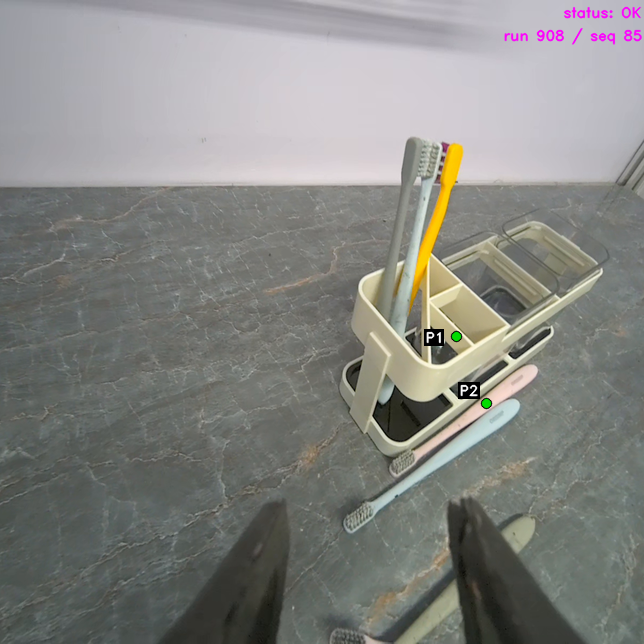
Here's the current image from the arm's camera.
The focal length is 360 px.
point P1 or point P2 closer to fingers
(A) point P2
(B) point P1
(B) point P1
